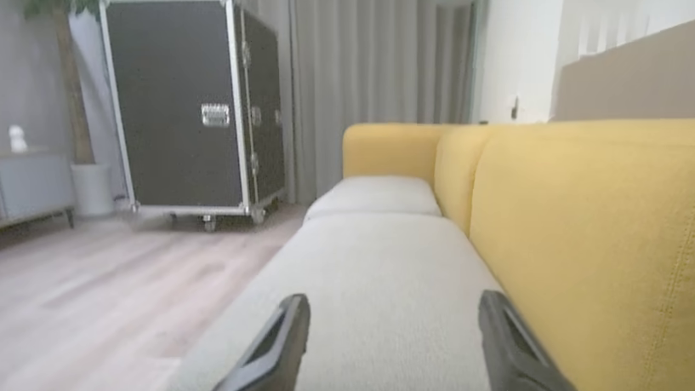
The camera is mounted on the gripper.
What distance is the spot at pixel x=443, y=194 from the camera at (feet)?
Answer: 6.8ft or so.
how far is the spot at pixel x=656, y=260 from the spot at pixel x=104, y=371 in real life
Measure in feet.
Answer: Close to 4.3ft.
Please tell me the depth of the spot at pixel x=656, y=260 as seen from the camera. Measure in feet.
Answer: 1.4ft.
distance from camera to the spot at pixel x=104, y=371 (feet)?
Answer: Depth: 3.8ft.
